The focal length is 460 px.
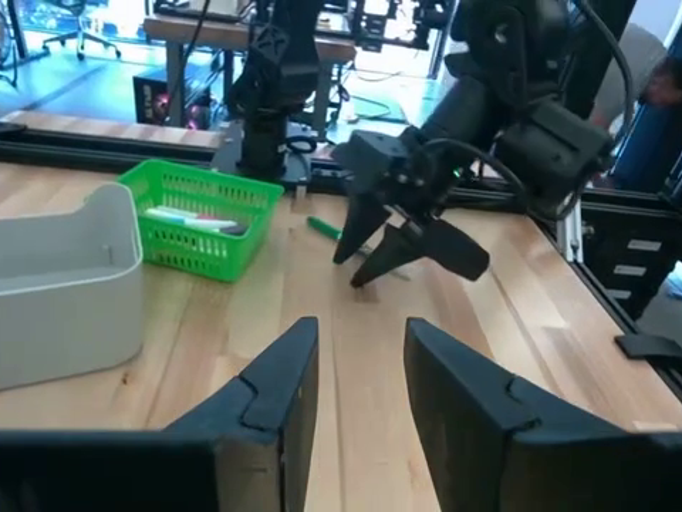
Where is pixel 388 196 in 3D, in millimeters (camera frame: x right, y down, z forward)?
(40, -50, 391)

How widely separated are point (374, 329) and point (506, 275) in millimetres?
189

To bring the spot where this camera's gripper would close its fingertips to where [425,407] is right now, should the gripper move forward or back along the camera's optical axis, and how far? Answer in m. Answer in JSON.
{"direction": "back", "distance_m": 0.019}

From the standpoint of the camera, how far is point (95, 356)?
310 millimetres

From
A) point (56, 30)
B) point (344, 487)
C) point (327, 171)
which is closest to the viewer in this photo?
point (344, 487)

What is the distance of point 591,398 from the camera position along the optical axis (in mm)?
364

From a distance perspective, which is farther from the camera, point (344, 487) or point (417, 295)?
point (417, 295)

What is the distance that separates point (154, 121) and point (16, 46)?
2540 millimetres

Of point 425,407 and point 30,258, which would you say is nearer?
point 425,407

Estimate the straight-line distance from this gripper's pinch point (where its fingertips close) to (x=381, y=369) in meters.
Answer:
0.260

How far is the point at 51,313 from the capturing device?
275 millimetres

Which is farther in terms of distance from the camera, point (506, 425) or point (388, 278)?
point (388, 278)

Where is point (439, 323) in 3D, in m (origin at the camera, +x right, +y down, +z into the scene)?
(0.089, 0.061, 0.418)

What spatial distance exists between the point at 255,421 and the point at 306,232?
1.526 ft

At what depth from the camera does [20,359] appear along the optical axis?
0.285m

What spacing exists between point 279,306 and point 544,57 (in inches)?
11.17

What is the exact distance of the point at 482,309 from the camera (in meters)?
0.444

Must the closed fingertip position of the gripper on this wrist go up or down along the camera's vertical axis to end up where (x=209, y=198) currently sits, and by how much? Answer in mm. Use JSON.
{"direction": "up", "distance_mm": 82}

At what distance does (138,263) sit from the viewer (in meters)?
0.297

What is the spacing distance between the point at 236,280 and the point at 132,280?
135mm

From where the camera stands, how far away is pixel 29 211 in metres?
0.477

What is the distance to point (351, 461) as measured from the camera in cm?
28.9

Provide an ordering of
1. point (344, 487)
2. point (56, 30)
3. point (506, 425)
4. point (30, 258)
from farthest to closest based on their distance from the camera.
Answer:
point (56, 30)
point (30, 258)
point (344, 487)
point (506, 425)

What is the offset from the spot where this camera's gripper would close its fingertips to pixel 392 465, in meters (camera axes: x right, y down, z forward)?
(0.027, 0.112, 0.180)

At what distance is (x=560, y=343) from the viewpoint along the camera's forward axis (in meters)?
0.417

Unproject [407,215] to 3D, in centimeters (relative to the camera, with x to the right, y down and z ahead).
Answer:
(5.7, -3.5, 40.1)

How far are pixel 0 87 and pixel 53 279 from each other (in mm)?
3859
